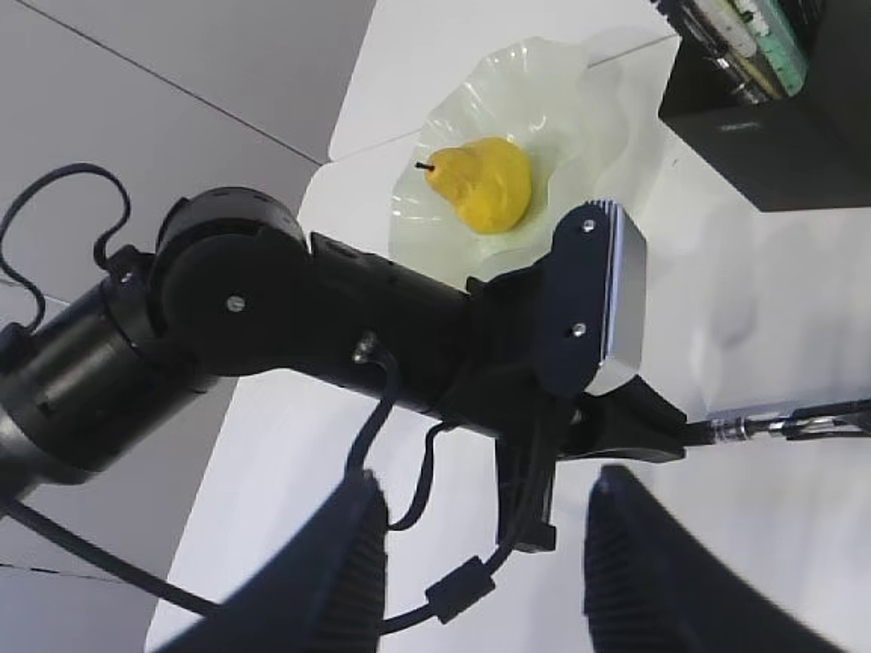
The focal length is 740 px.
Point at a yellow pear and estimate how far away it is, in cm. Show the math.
Location: (479, 183)
Edge pixels: (456, 146), (522, 218)
Span in the image = √((522 - 456)² + (218 - 146)²) = 98 px
Physical span ≈ 7.4 cm
Depth = focal length · physical span / span in the image = 740 · 7.4 / 98 = 55.9 cm
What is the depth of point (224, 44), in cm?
135.1
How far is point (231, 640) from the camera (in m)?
0.07
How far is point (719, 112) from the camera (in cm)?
33.5
